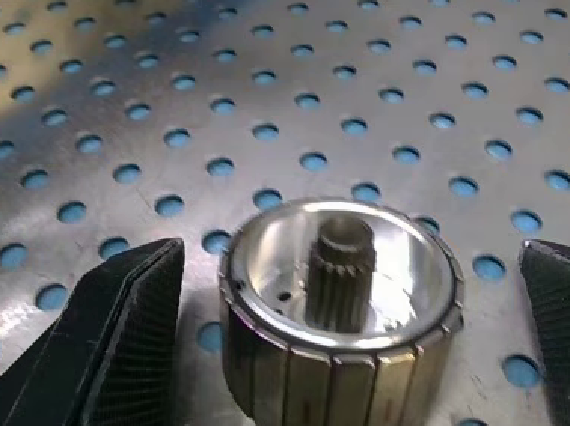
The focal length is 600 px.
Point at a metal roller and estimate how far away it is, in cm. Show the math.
Pixel: (340, 298)
Opposite edges: (225, 327), (457, 327)
Size in pixels = 457 - 225 = 232 px
Physical size ≈ 3.2 cm
Depth = focal length * physical size / size in pixels = 600 * 3.2 / 232 = 8.3 cm
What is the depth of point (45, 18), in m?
0.176
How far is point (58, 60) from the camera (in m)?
0.163
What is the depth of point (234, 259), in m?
0.088
